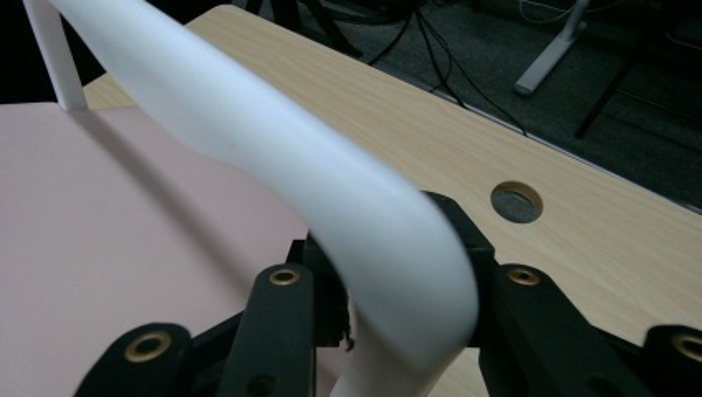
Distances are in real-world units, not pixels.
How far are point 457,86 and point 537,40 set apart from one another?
443mm

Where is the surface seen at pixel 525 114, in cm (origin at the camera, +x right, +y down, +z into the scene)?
(61.0, -28.9, 124.8)

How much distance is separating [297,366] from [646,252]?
0.380 meters

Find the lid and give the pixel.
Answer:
[125, 240]

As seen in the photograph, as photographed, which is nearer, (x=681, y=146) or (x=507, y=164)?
(x=507, y=164)

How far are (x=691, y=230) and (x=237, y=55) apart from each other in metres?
0.555

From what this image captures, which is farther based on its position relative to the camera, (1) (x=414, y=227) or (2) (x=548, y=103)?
(2) (x=548, y=103)

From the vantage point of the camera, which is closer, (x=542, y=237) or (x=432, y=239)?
(x=432, y=239)

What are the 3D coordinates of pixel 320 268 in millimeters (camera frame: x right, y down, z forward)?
(-7, 15, 78)

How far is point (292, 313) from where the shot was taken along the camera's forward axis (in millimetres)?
62

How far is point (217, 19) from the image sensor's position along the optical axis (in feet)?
1.853

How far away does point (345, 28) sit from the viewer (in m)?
1.575

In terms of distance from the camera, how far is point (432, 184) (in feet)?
1.214

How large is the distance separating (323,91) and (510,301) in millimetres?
425

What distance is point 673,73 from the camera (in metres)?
1.300

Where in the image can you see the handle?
[274,141]

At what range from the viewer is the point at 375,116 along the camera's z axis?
0.427 meters

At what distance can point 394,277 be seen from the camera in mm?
70

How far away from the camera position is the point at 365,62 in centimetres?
144.7
